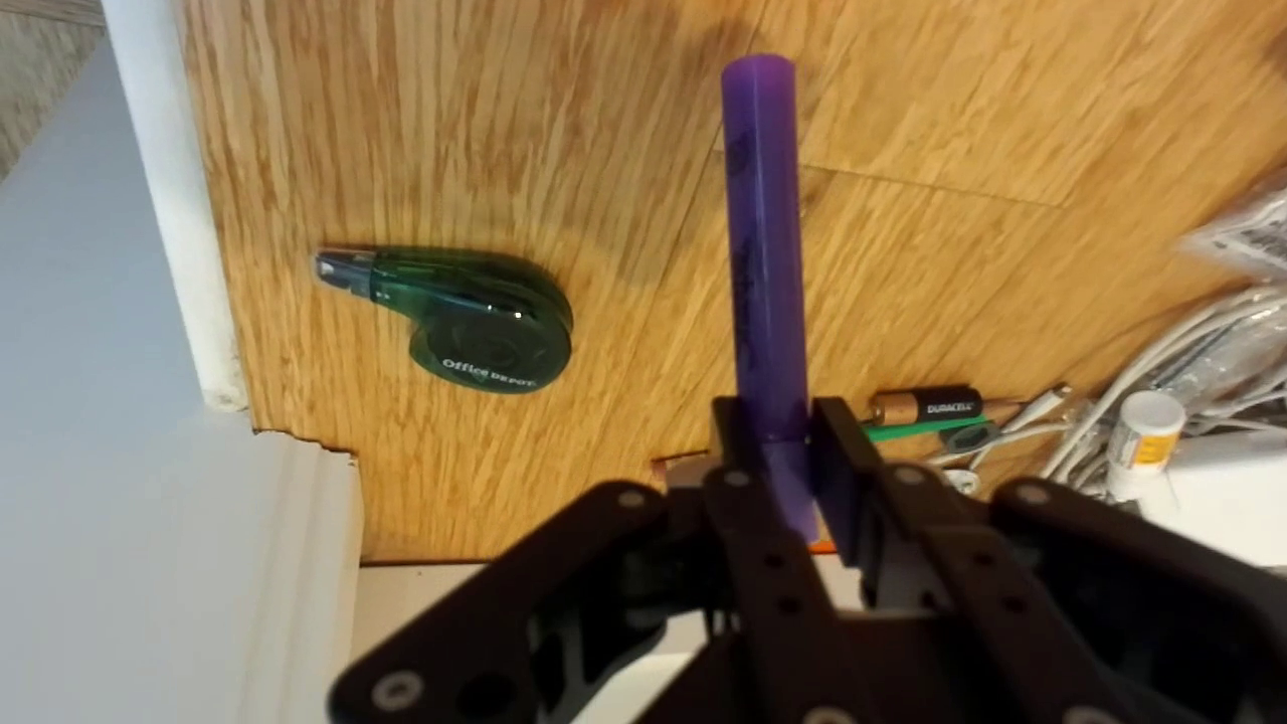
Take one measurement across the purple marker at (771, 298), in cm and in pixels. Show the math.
Physical size ~ 1.5 cm
Opposite edges: (733, 301), (802, 297)
Apparent size = sqrt((802 - 733)**2 + (301 - 297)**2) = 69 px
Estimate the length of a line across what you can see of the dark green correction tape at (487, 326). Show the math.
Physical size ~ 4.4 cm
Opposite edges: (436, 375), (448, 248)
Apparent size = sqrt((448 - 436)**2 + (375 - 248)**2) = 128 px
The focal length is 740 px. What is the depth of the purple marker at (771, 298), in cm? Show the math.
Depth = focal length * physical size / apparent size = 740 * 1.5 / 69 = 16.1 cm
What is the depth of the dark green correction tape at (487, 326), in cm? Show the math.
Depth = focal length * physical size / apparent size = 740 * 4.4 / 128 = 25.4 cm
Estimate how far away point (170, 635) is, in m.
0.236
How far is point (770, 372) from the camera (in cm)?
16.0
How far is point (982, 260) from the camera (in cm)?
27.3
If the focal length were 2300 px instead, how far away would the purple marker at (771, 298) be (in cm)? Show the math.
Depth = focal length * physical size / apparent size = 2300 * 1.5 / 69 = 50.0 cm
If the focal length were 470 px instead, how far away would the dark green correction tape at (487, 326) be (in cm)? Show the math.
Depth = focal length * physical size / apparent size = 470 * 4.4 / 128 = 16.2 cm
